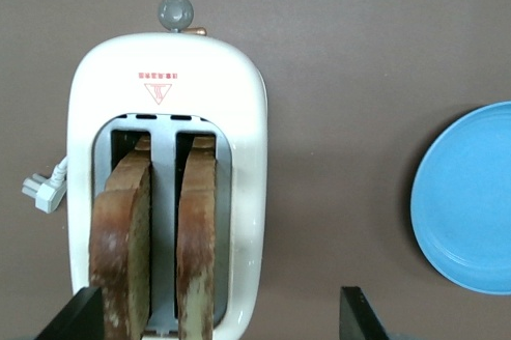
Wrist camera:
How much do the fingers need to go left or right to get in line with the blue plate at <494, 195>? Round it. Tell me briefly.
Something like 10 inches right.

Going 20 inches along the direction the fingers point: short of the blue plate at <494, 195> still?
no

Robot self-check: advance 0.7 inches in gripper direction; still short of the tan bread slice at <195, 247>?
yes

